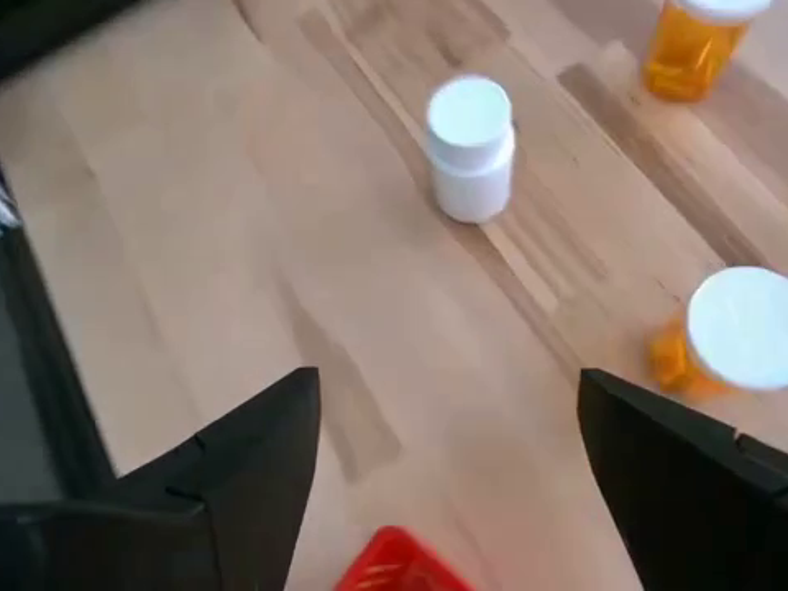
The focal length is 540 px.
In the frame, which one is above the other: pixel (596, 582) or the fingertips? The fingertips.
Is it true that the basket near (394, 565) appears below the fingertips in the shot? Yes.
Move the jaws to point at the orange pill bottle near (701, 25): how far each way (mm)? Right: 125 millimetres / up: 87 millimetres.
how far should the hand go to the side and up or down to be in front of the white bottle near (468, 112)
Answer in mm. Right: 16 millimetres / up: 49 millimetres.
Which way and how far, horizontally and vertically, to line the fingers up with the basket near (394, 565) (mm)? Left: 15 millimetres / down: 107 millimetres.
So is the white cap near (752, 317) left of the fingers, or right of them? Right.
